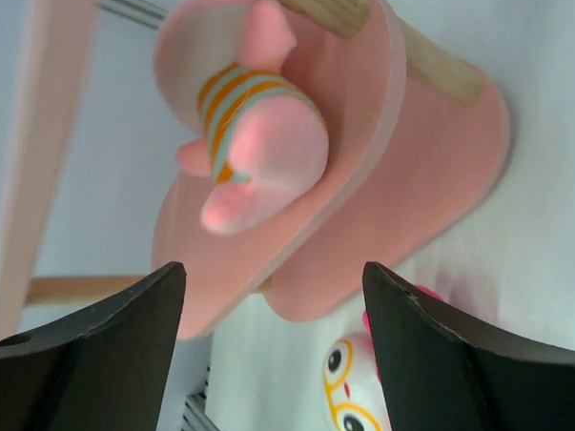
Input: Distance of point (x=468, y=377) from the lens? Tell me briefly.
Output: Depth: 6.8 centimetres.
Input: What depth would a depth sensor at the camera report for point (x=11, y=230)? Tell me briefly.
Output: It's roughly 16.7 centimetres from the lens.
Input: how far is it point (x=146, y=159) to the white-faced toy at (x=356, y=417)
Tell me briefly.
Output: It's about 54.3 centimetres.
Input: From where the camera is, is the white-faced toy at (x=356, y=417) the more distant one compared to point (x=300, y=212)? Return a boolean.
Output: True
